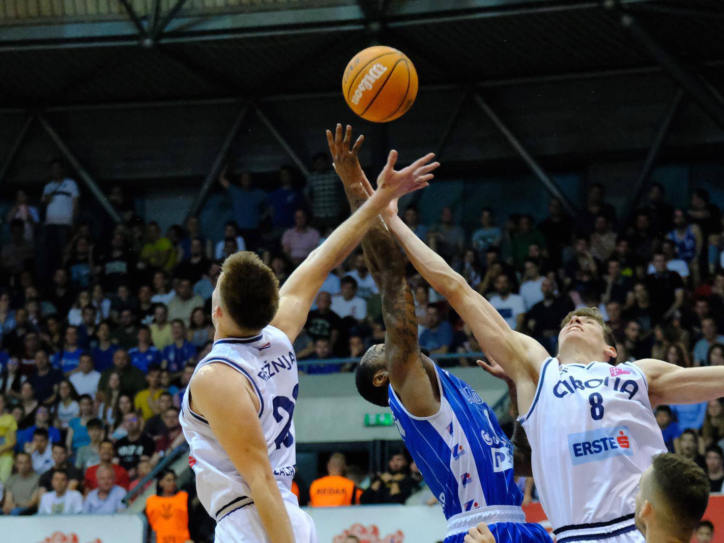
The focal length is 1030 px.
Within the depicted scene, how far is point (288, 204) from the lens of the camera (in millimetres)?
18606

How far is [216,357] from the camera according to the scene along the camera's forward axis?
432 centimetres

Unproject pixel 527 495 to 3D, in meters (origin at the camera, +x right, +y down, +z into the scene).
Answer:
(1.77, 2.40, 10.97)

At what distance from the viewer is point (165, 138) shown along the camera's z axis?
21317 mm

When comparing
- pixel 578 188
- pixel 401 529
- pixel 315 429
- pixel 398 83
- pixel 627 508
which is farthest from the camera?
pixel 578 188

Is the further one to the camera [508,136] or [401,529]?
[508,136]

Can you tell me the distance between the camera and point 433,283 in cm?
566

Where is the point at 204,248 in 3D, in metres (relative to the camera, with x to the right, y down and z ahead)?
(-2.76, -0.40, 18.06)

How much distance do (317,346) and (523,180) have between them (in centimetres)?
651

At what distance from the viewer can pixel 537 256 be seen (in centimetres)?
1588

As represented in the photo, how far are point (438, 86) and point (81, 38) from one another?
6.53m

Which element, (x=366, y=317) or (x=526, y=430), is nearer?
(x=526, y=430)

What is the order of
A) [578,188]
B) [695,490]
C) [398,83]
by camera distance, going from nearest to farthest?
[695,490], [398,83], [578,188]

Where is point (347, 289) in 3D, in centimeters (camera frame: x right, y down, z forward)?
(-22, 28, 1587)

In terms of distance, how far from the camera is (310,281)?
5.00 m

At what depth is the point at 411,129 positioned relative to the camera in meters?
20.2

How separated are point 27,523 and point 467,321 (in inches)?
348

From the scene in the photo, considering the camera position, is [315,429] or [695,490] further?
[315,429]

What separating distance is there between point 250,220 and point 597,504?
14.5m

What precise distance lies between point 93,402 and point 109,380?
0.40m

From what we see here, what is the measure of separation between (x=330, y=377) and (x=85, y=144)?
9.14 metres

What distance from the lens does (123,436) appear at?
1448 centimetres

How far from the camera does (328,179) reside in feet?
59.2
